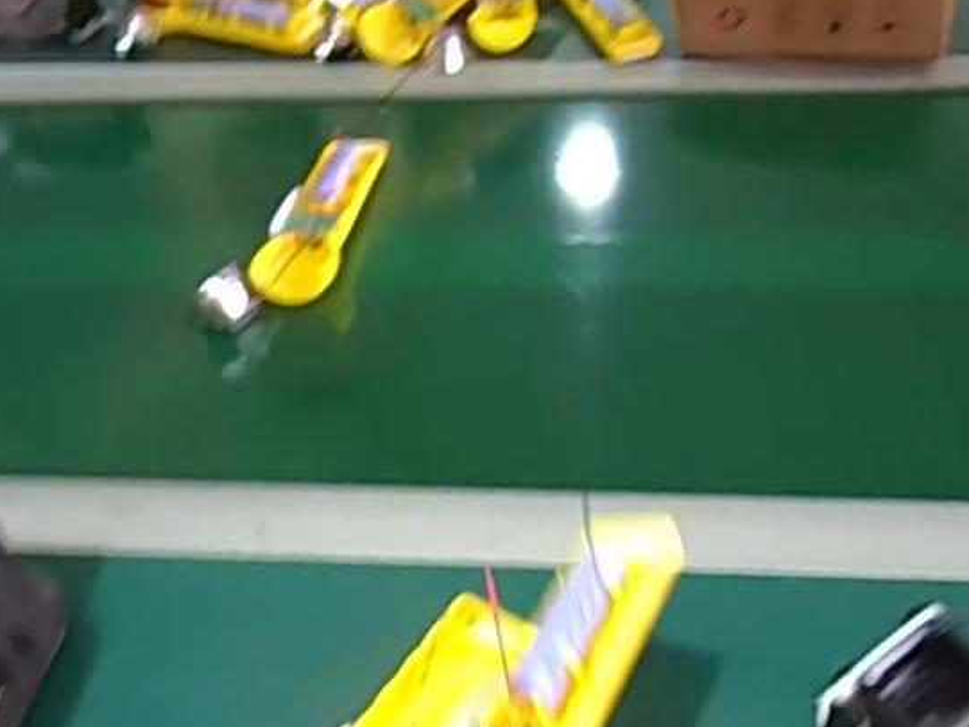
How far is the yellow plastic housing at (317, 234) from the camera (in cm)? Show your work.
Edge pixels: (367, 138), (272, 305)
Actual span ≈ 13.1 cm
Span in the image = sqrt((367 - 272)^2 + (305 - 138)^2) = 192 px
Focal length ≈ 1070 px
Distance from the camera = focal length * actual span / span in the image = 1070 * 13.1 / 192 = 73.0 cm
